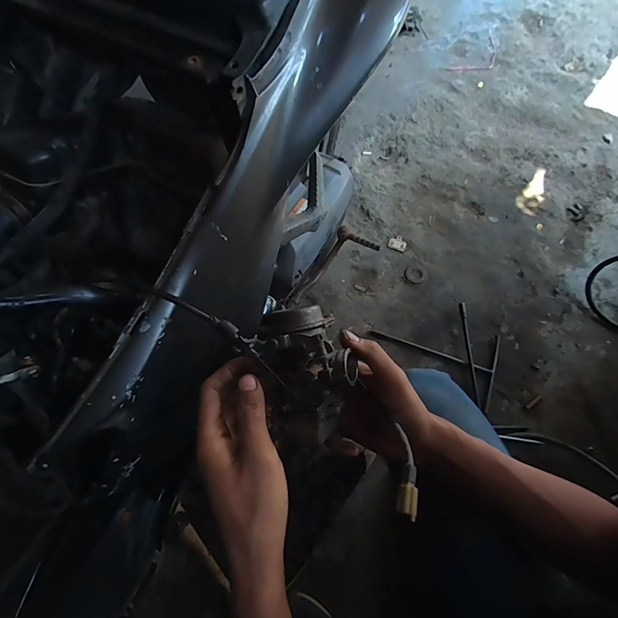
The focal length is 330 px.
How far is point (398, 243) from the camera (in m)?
0.977
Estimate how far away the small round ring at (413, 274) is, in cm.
92.6
